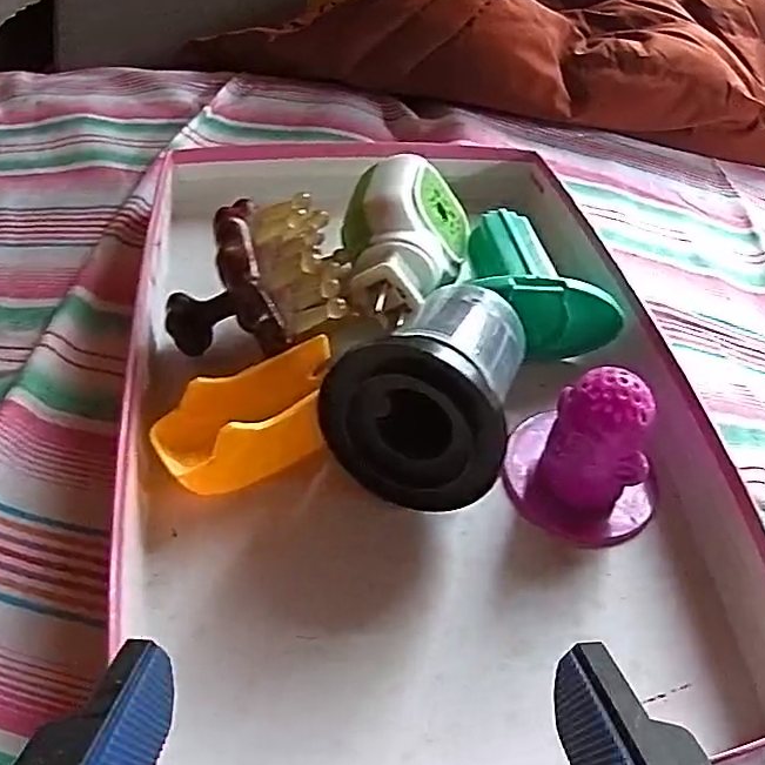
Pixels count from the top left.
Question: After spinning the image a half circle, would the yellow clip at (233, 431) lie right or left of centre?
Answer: right

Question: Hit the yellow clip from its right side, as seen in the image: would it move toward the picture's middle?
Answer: no

